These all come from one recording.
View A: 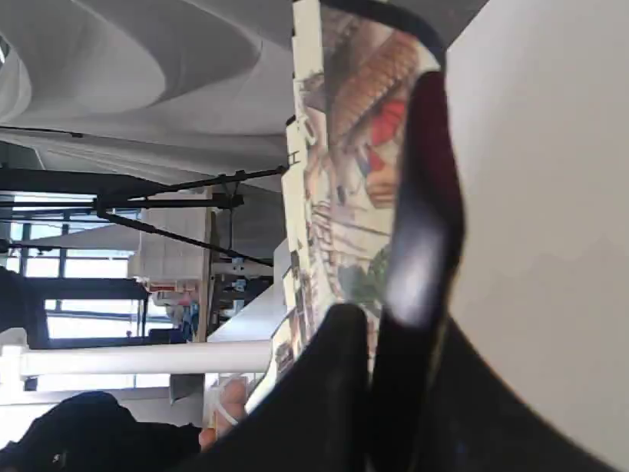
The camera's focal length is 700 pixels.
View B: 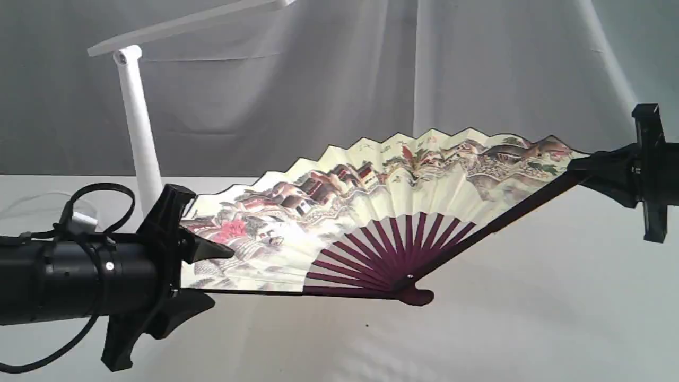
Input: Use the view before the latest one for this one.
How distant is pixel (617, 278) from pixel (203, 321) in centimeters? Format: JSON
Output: {"value_cm": 261.8}
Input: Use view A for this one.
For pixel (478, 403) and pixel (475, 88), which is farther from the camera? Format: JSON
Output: {"value": "pixel (475, 88)"}
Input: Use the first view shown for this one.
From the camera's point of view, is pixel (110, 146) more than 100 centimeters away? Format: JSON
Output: {"value": true}
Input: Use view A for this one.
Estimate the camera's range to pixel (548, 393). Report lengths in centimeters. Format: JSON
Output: {"value_cm": 37.2}
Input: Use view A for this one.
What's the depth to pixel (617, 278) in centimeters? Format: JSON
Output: {"value_cm": 31.9}
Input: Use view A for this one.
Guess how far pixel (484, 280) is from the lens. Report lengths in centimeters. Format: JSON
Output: {"value_cm": 45.5}
